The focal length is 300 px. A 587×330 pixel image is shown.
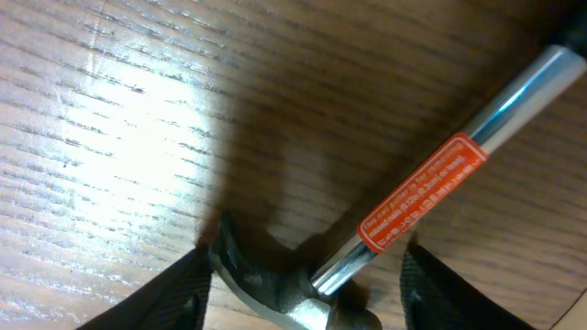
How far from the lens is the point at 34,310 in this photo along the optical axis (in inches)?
4.29

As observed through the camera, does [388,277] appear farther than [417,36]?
Yes

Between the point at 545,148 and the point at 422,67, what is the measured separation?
0.142ft

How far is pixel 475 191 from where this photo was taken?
0.281 feet

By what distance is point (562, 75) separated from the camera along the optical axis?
6.1cm

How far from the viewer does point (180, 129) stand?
7.7cm

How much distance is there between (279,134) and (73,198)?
0.210 feet

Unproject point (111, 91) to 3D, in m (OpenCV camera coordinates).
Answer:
(-0.044, -0.018, 0.073)

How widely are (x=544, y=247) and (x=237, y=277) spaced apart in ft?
0.323

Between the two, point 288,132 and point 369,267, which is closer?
point 288,132

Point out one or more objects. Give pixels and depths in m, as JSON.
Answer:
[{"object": "hammer", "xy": [431, 183], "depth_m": 0.071}]

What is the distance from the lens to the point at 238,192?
0.282ft

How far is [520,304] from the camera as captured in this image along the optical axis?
10.8 centimetres

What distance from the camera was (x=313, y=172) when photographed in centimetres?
8.3

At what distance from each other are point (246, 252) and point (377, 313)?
0.182 ft

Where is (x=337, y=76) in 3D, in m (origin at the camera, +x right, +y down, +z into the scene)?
(0.011, -0.021, 0.071)

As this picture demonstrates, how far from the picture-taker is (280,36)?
0.220ft
